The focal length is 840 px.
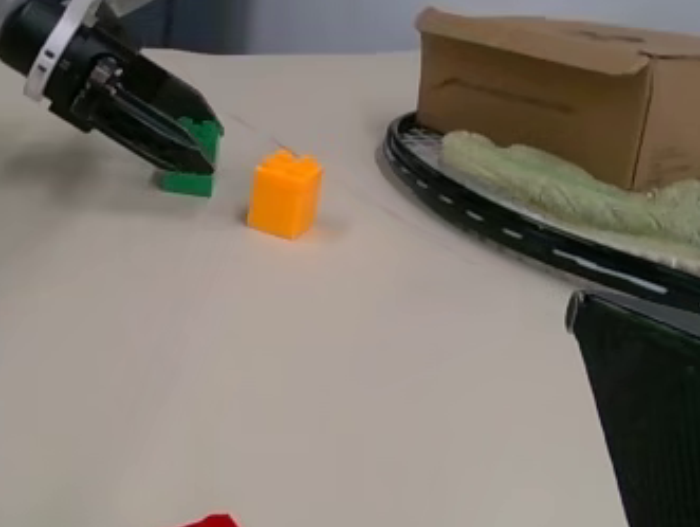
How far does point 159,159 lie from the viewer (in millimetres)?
464

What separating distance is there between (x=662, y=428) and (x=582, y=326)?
0.019m

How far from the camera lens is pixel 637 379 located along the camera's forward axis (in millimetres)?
91

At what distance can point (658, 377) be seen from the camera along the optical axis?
87 millimetres

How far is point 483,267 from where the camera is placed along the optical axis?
48.9 centimetres

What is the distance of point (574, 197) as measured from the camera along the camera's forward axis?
20.55 inches

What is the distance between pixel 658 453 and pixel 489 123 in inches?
22.29

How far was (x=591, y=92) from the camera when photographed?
56.5 cm

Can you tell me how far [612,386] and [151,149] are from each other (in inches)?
15.49

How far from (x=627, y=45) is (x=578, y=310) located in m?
0.508

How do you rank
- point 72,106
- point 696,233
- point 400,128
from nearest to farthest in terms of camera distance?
point 72,106 < point 696,233 < point 400,128

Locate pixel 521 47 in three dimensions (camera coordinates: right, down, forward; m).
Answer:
(0.115, -0.147, 0.589)

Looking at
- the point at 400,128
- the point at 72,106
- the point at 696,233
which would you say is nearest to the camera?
the point at 72,106

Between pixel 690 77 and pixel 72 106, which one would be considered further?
pixel 690 77

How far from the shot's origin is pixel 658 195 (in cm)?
56.5

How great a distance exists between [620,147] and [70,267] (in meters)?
0.354

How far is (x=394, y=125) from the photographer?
0.661m

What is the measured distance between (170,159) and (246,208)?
61 mm

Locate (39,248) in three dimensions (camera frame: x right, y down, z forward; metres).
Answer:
(-0.157, -0.008, 0.406)

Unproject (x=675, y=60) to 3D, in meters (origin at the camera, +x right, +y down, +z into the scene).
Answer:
(0.200, -0.126, 0.548)

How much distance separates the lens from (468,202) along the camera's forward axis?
0.530m
